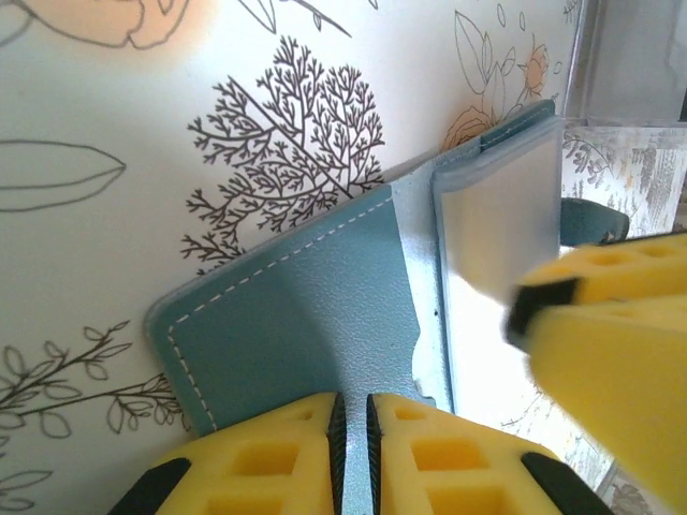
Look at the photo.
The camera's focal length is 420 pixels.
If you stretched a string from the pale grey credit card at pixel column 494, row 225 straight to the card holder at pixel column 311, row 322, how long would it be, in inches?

2.7 inches

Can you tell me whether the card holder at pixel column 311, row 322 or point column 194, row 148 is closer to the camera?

Point column 194, row 148

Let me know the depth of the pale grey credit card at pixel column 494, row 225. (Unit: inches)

5.0 inches

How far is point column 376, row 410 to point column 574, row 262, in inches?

2.5 inches

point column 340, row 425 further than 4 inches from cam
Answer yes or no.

No

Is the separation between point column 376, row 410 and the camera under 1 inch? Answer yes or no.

No

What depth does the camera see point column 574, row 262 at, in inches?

4.1 inches

